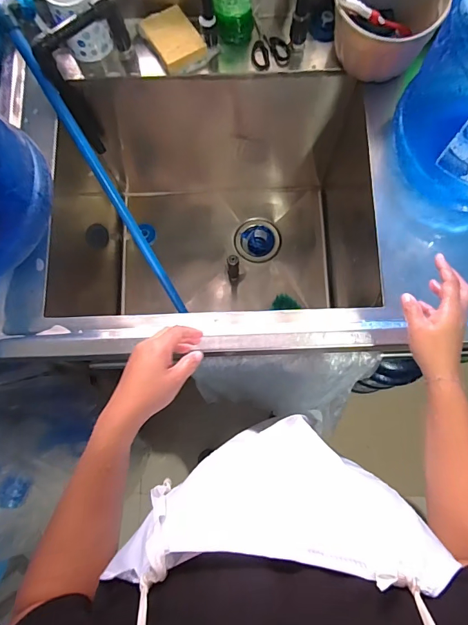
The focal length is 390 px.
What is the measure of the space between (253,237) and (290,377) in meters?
0.37

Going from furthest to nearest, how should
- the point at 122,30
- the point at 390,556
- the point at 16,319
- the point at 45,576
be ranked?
1. the point at 122,30
2. the point at 16,319
3. the point at 45,576
4. the point at 390,556

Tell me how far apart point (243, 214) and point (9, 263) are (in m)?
0.59

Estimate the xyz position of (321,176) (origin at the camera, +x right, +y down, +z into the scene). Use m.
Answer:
(0.223, -0.336, 1.011)

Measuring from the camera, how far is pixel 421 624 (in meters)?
0.20

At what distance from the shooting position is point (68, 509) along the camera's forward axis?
1.245 feet

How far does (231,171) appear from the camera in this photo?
1.06 meters

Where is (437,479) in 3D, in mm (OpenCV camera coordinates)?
(231, 191, 423)

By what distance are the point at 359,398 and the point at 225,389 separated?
30.42 inches

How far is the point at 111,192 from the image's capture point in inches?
29.85

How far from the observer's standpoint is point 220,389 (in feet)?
3.26

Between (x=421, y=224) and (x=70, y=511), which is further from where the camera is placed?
(x=421, y=224)

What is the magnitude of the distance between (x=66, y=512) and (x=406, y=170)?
65.1 cm

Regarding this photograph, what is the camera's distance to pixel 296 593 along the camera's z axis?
21.3cm

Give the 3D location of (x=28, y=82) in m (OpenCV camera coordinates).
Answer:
(-0.364, -0.401, 0.737)

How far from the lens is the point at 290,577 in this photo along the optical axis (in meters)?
0.22

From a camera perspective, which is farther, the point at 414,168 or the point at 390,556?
the point at 414,168

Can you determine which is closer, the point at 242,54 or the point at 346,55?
the point at 346,55

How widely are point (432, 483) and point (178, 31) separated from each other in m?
0.79

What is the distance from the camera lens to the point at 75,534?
37.4 cm

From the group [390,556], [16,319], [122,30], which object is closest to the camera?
[390,556]

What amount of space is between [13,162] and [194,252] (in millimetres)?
526

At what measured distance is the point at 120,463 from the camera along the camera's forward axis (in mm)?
399
